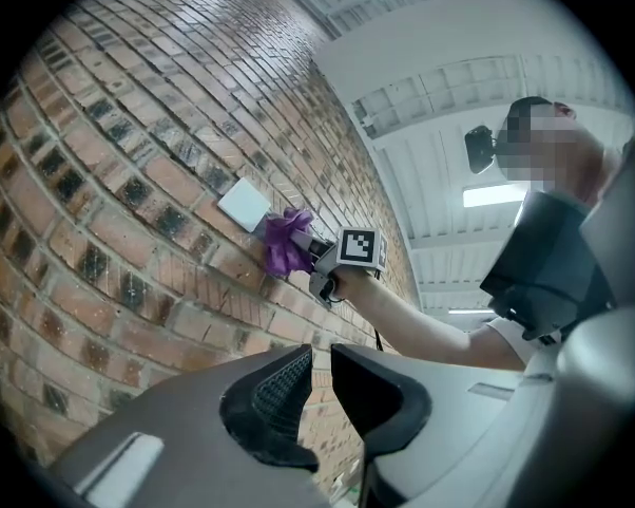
- Work out how far the surface at (x=381, y=204) is from the camera's viewpoint. Give it in m.
- From the lens, the surface at (x=381, y=204) is about 1.06 m away.
- What depth would a depth sensor at the camera report for the surface at (x=447, y=192)? Give it in m.
- The distance from the camera to the surface at (x=447, y=192) comes out to 1.31 m.
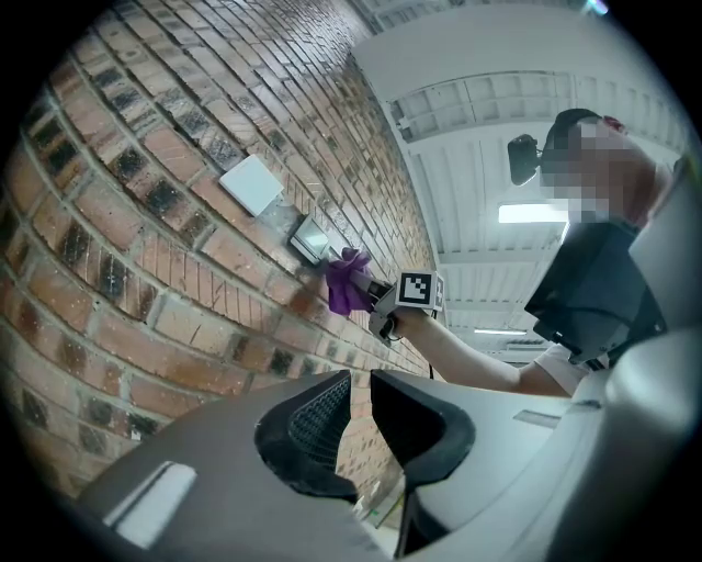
- Work out how far the surface at (x=338, y=212) is from the camera's viewpoint. Give it in m.
- From the lens, the surface at (x=338, y=212) is about 0.43 m away.
- What depth would a depth sensor at the camera report for the surface at (x=438, y=307)? Give it in m.
- The distance from the camera to the surface at (x=438, y=307) comes out to 0.27 m.
